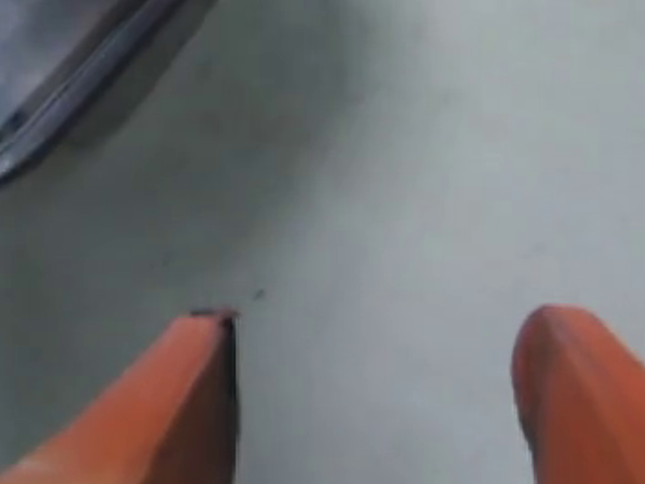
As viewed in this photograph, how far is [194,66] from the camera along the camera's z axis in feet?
1.22

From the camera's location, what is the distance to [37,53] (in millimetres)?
312

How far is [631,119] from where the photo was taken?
349 mm

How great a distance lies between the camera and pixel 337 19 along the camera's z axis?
0.37 metres

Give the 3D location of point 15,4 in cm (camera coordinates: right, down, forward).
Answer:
(-10.7, -8.3, 31.8)

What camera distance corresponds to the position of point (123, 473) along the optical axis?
0.08 meters

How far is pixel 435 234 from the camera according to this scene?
350 mm

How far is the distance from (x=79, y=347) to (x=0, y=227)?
5.8cm

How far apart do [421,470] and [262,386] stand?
0.07 meters

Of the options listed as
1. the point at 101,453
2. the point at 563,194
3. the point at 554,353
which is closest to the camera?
the point at 101,453

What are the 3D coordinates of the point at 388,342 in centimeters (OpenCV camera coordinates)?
(2.5, 3.8, 34.6)

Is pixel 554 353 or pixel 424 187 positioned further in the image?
pixel 424 187

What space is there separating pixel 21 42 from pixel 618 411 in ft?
0.90

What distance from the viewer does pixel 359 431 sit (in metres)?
0.34

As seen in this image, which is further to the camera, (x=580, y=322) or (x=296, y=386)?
(x=296, y=386)

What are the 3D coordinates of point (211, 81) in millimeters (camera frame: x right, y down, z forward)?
(-46, -66, 370)

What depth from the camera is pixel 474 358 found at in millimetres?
342

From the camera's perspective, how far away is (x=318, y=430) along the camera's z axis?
344mm

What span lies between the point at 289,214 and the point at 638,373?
26.6 centimetres

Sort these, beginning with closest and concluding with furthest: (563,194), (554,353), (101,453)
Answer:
(101,453) → (554,353) → (563,194)

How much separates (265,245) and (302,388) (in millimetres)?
56

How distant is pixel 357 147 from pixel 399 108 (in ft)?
0.08

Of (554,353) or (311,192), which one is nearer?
(554,353)
